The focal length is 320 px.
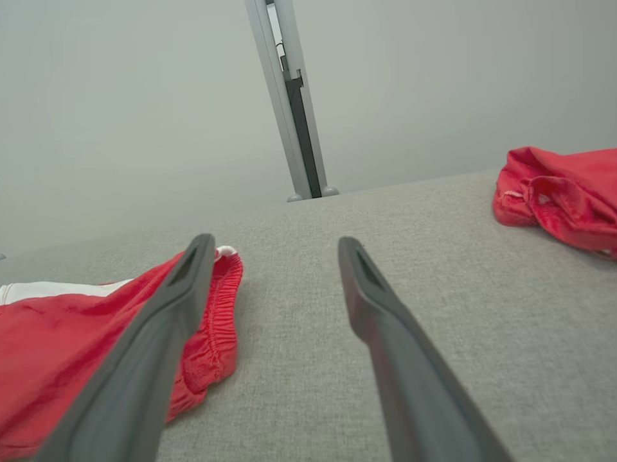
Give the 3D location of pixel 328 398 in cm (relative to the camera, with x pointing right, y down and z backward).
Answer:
(1.1, 9.3, -17.6)

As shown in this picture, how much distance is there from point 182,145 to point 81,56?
0.275 m

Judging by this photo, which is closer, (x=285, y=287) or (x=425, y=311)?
(x=425, y=311)

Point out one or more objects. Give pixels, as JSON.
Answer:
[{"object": "shorts", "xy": [49, 360]}]

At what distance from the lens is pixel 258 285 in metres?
0.270

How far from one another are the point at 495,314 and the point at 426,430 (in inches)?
6.88

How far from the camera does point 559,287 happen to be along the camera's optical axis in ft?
0.693

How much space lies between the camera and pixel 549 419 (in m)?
0.150

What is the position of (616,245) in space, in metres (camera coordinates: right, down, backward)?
(0.195, 0.009, -0.209)

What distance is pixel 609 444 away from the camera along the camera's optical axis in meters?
0.138

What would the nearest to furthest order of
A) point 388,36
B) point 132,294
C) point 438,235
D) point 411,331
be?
point 411,331 < point 132,294 < point 438,235 < point 388,36

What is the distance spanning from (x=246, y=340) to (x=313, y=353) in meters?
0.051

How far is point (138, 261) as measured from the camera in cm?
36.5

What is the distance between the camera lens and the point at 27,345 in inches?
9.23

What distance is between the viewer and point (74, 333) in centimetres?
24.1

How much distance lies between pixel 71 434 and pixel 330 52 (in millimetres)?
669

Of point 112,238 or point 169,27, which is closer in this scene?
point 112,238

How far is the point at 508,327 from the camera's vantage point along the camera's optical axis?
7.62 inches
